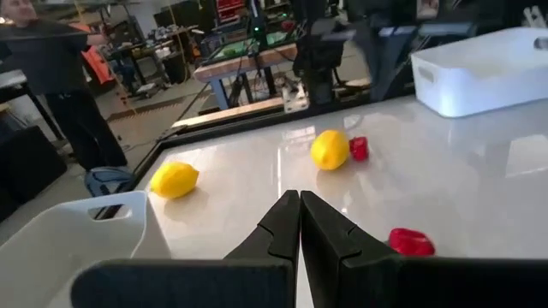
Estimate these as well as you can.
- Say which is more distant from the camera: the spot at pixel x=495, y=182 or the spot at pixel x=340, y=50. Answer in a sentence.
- The spot at pixel x=340, y=50 sits farther back.
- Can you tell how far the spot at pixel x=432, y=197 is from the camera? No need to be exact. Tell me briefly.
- Roughly 30 centimeters from the viewpoint.
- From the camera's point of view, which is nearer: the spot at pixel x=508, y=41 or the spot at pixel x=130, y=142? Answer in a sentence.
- It looks like the spot at pixel x=508, y=41 is nearer.
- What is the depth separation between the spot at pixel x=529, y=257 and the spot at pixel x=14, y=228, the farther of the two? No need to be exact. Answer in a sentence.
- The spot at pixel x=14, y=228 is farther by 201 centimeters.
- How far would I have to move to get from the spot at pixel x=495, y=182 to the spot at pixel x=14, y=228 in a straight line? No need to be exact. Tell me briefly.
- 310 centimeters
